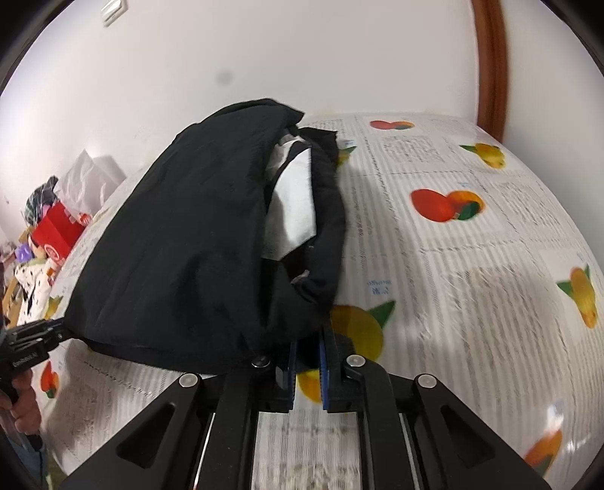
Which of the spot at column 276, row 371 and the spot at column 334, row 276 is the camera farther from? spot at column 334, row 276
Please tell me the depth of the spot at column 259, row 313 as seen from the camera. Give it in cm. 8.5
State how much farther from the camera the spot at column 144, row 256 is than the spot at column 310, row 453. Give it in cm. 4.2
